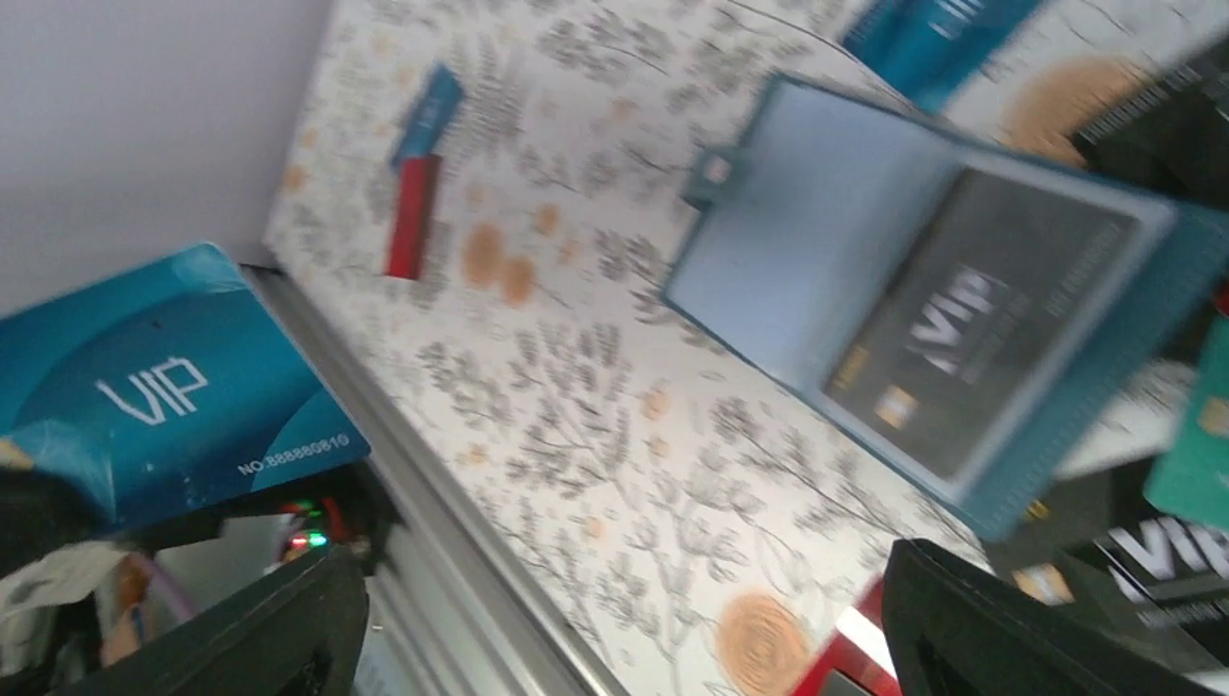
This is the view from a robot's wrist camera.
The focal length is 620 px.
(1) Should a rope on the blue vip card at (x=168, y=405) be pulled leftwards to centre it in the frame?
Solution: No
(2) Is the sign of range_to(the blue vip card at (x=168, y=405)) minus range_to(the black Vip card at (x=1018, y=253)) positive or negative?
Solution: Negative
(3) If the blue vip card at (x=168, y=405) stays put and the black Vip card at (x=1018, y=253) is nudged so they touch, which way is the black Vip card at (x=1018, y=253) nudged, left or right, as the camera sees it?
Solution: Left
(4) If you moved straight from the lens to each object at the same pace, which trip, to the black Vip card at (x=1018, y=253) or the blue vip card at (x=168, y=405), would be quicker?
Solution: The blue vip card
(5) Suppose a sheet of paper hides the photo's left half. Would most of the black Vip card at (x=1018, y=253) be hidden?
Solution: No
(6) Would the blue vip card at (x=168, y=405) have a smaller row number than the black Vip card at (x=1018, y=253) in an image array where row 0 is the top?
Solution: No
